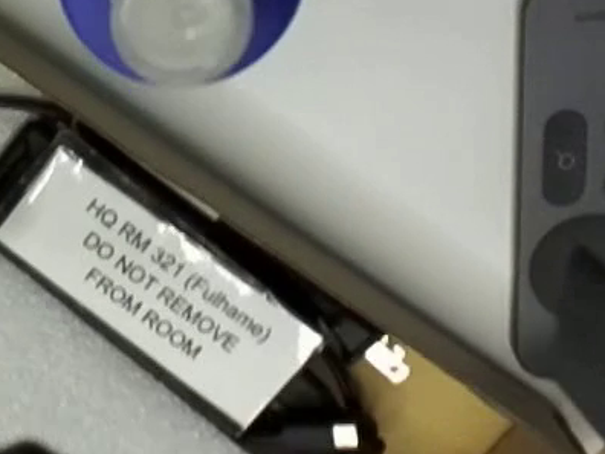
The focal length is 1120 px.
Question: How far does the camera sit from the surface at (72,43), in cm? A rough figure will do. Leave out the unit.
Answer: 36

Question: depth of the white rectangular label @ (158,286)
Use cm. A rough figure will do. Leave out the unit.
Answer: 36

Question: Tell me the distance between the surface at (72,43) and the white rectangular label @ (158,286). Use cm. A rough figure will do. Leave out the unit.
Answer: 8

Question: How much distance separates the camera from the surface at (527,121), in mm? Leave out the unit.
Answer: 385

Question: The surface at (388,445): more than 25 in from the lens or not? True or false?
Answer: false

